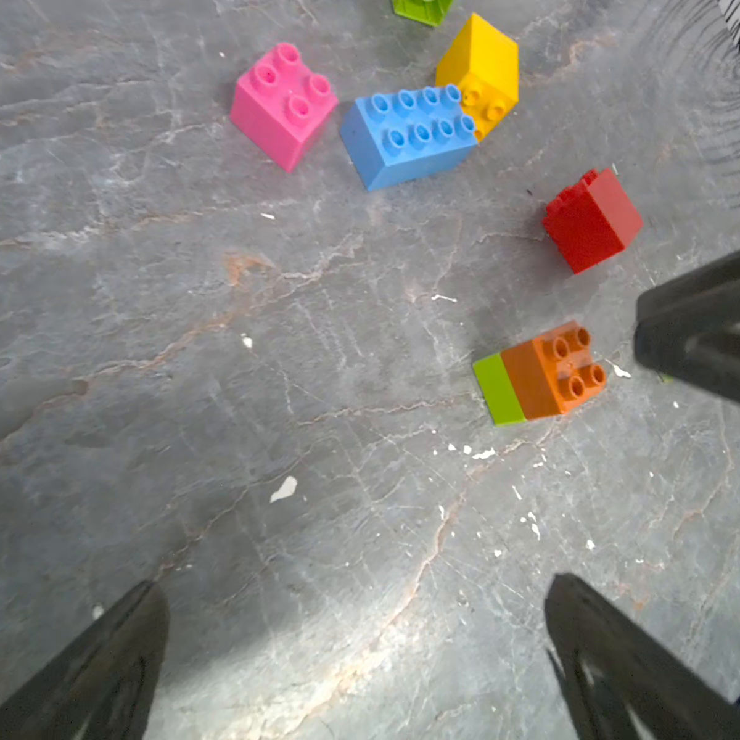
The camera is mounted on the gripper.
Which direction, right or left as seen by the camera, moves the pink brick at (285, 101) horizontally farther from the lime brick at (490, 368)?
left

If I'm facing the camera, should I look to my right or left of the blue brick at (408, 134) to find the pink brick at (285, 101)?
right

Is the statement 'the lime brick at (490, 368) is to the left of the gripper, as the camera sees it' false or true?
false

